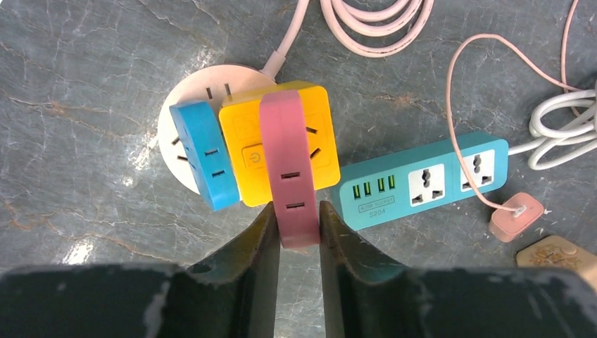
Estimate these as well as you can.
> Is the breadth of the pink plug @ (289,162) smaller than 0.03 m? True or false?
true
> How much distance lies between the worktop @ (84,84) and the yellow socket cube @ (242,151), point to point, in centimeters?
About 14.3 cm.
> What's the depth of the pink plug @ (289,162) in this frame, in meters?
Around 0.117 m.
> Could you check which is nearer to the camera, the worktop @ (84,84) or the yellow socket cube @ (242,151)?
That's the yellow socket cube.
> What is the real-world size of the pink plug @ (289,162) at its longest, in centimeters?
I'd say 6.6 cm.
